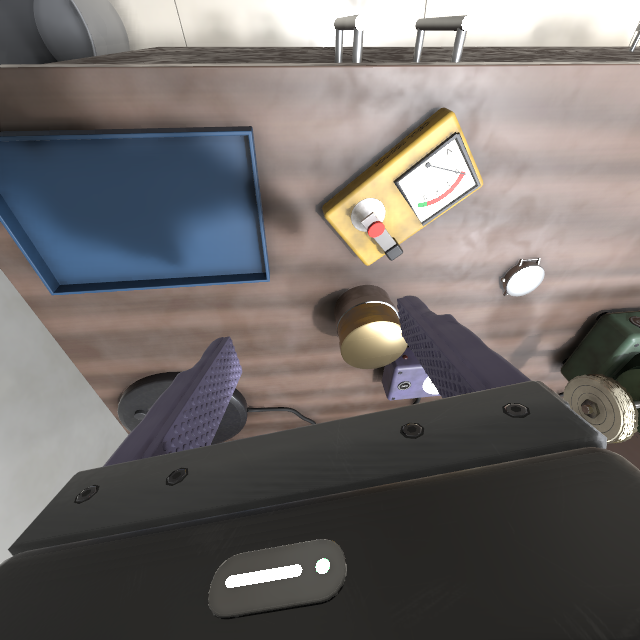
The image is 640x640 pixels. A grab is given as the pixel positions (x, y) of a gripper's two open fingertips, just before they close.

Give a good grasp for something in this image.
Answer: [[491, 298], [551, 252]]

